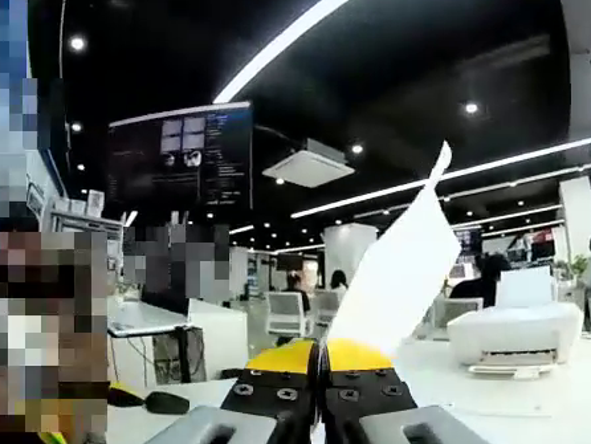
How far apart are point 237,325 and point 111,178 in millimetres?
1609

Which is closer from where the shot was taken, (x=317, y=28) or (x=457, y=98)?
(x=317, y=28)

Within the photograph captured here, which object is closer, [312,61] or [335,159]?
[312,61]

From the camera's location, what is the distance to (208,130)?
849 mm

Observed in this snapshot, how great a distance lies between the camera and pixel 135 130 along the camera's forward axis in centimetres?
86.3

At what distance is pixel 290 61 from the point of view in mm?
2264

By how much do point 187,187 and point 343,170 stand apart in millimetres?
3025

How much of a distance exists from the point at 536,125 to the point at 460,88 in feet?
5.006

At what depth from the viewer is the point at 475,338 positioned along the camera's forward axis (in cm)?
63.0

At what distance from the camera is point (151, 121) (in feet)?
2.814

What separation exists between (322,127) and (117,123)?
2.735m

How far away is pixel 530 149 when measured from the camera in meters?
2.962

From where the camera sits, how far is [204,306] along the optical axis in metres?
2.448

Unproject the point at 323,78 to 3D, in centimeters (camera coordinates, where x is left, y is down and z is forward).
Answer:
(-26.1, -140.6, 247.5)

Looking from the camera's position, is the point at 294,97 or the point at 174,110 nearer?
the point at 174,110

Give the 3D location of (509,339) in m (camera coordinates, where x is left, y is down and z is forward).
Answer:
(-0.591, 0.340, 0.559)

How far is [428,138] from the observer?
3.298 metres

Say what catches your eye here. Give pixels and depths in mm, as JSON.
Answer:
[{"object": "printer", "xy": [517, 330], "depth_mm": 540}]
